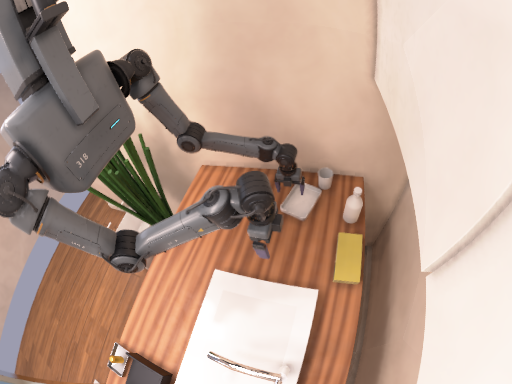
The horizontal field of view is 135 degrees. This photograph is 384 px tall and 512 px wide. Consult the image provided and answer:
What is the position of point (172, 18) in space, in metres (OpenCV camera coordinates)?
(-0.322, -0.669, 0.605)

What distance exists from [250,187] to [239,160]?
794mm

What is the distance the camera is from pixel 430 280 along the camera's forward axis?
0.764 feet

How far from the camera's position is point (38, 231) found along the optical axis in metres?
0.28

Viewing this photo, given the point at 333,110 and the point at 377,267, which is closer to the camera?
the point at 333,110

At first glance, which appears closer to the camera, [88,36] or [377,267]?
[88,36]

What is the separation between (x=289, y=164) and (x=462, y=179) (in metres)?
0.61

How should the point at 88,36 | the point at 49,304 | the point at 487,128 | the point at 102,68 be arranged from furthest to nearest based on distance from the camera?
the point at 49,304
the point at 88,36
the point at 102,68
the point at 487,128

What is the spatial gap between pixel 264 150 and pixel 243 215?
38.2cm

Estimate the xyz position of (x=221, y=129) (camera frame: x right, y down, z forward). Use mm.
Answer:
(-170, -308, 1030)

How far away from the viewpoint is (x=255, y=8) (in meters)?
0.54

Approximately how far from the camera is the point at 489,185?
0.12 m

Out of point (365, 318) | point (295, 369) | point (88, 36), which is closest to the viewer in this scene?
point (295, 369)

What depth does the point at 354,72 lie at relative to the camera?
63.2cm

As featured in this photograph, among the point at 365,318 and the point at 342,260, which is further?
the point at 365,318

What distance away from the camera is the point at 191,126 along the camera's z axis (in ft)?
2.41

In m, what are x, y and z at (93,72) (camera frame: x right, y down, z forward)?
(-0.393, -0.289, 0.364)

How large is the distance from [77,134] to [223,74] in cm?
60.6

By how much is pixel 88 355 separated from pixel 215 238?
2.15 metres

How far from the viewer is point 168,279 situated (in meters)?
0.86

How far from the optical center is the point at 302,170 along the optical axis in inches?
43.59

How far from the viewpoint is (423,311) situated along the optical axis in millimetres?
534

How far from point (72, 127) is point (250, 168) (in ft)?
3.04
